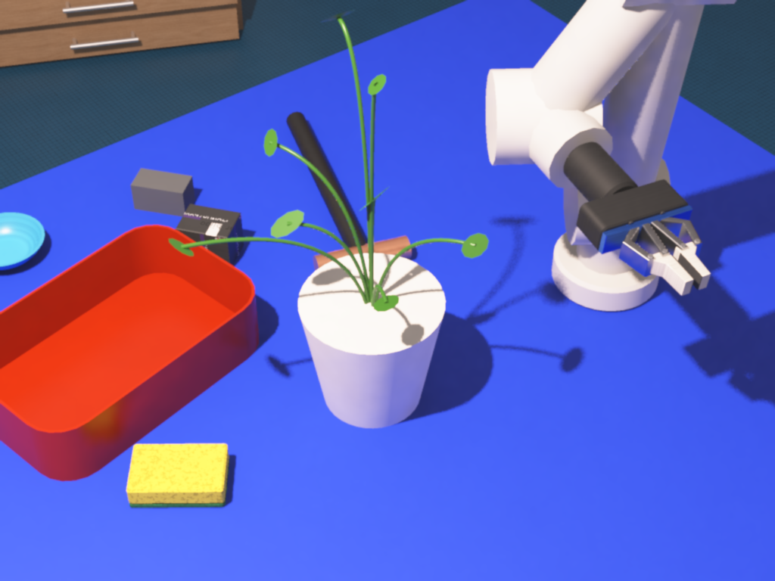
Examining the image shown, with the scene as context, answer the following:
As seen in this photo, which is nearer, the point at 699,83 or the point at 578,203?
the point at 578,203

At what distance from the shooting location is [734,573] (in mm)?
1244

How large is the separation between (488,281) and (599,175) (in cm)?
33.8

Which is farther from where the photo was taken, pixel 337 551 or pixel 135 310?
pixel 135 310

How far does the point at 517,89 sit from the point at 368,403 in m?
0.34

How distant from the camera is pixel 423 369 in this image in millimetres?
1336

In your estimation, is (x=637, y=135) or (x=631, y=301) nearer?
(x=637, y=135)

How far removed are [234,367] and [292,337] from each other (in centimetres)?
7.7

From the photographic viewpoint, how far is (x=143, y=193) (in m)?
1.60

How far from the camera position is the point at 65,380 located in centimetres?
141.5

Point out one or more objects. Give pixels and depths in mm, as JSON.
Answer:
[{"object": "hammer", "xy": [340, 222], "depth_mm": 1576}, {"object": "bin", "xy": [117, 346], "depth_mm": 1452}]

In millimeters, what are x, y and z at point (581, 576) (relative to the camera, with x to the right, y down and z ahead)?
(179, 264, 1241)

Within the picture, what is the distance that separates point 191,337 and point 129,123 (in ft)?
4.84

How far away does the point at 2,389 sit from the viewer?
4.613 feet

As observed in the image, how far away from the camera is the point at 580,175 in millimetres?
1233

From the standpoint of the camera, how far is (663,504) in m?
1.30

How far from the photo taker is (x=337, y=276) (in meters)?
1.35

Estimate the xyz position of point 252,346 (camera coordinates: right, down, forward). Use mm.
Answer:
(-144, 60, 1442)
